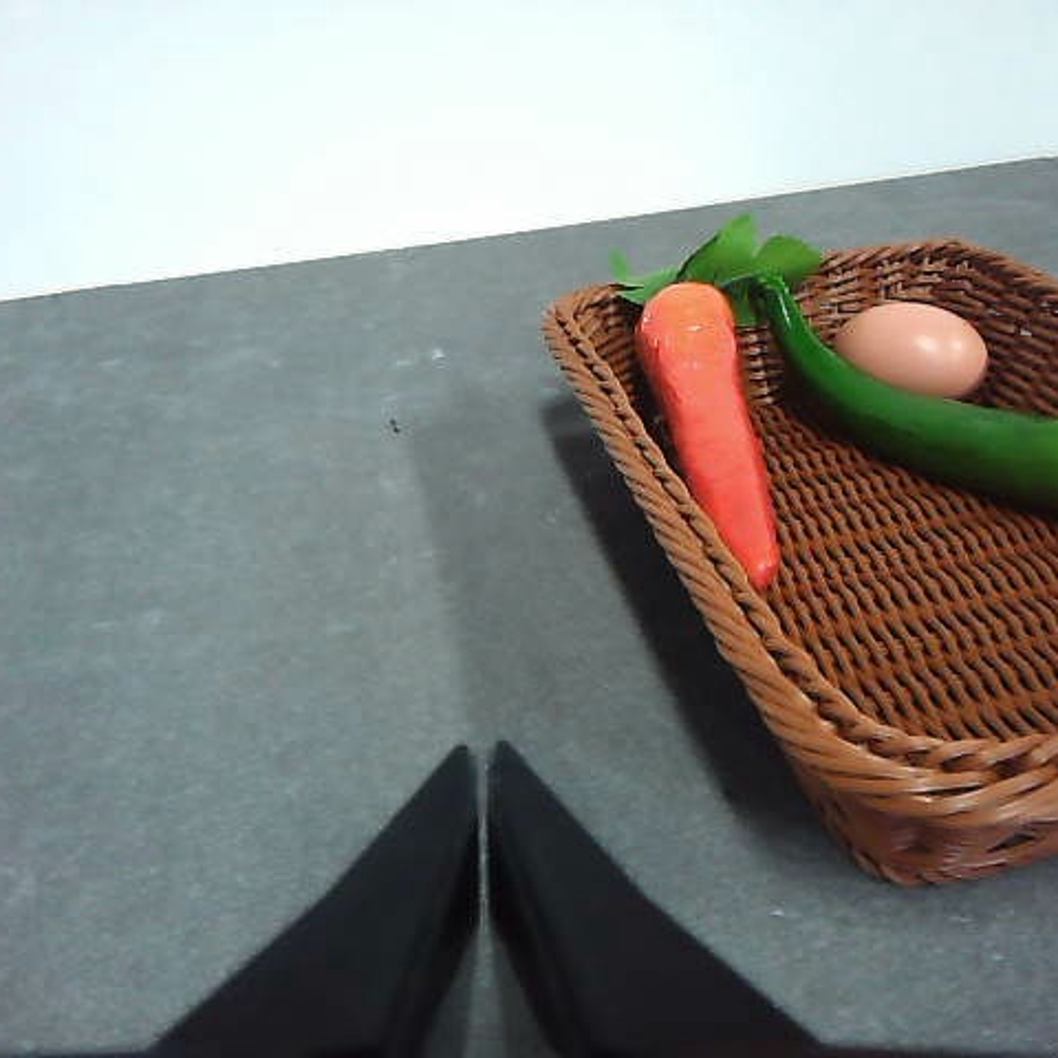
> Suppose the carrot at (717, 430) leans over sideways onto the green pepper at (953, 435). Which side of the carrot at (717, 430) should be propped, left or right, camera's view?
right
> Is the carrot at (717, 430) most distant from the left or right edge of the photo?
left
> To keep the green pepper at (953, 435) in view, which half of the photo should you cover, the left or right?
left
